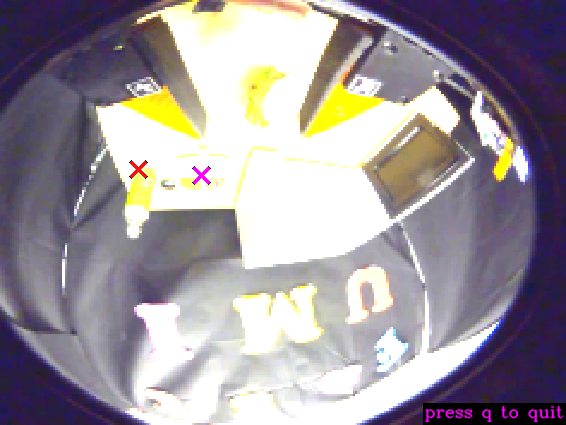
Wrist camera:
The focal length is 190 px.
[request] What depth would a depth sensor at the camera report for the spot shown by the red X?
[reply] Roughly 37.9 cm.
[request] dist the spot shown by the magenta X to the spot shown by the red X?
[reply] Roughly 18.7 cm.
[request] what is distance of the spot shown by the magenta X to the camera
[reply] Roughly 49.4 cm.
